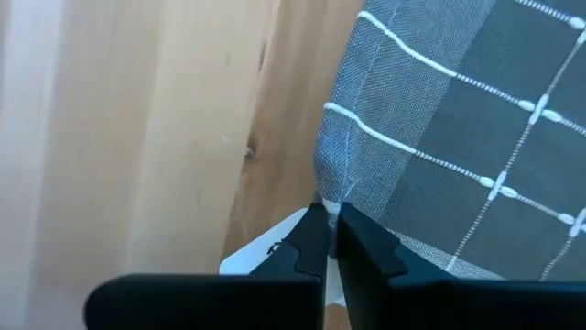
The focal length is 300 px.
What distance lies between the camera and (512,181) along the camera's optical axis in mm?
110

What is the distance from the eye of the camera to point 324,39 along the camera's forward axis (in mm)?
109

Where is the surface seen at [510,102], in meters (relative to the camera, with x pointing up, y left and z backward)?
(0.024, -0.078, -0.107)

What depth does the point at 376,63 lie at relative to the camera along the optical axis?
107 millimetres

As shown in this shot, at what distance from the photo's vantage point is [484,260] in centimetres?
11.5

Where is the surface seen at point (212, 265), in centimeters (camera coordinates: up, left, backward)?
(-4.1, 3.5, -12.6)

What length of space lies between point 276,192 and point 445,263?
0.07 meters

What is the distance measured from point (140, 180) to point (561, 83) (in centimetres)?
16.4

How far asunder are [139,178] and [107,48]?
0.175ft

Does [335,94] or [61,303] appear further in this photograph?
[61,303]

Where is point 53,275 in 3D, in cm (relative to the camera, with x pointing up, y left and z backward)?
(-4.9, 11.0, -13.3)

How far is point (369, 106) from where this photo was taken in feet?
0.36

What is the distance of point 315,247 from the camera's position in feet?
0.23

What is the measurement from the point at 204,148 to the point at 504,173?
0.380 feet

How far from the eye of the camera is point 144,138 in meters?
0.12

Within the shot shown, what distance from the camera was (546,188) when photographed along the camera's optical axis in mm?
109

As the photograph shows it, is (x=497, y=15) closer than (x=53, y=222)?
Yes

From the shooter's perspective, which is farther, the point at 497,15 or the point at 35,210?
the point at 35,210

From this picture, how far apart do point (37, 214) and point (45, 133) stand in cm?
3.7

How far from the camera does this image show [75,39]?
11.8cm
